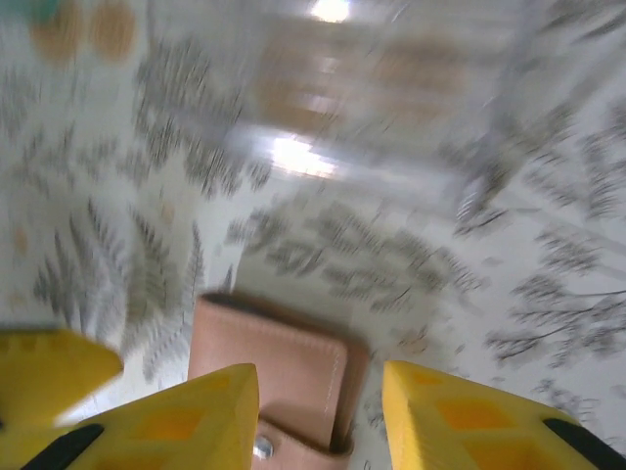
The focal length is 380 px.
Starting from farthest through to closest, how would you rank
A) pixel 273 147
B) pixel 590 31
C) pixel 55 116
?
pixel 55 116
pixel 273 147
pixel 590 31

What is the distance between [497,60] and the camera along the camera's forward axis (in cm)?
12.2

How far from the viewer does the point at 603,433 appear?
13.0 centimetres

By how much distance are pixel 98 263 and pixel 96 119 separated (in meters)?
0.078

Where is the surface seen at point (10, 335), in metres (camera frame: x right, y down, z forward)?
(-0.148, 0.049, 0.183)

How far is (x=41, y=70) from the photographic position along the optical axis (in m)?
0.205

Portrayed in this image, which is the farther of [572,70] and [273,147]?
[273,147]

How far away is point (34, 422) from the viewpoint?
182 millimetres

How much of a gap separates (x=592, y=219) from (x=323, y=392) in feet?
0.366

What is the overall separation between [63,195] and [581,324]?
0.255m

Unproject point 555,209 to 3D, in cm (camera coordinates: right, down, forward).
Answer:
(7.8, -0.8, 12.3)

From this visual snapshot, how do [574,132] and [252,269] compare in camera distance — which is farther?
[252,269]

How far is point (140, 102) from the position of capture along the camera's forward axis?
0.598 feet

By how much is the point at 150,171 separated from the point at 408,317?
139 millimetres

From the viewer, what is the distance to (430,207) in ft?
0.454

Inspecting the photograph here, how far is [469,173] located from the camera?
0.131m

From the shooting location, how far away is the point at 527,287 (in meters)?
0.130

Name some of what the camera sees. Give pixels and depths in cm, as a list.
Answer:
- card holder (279, 367): 15.3 cm
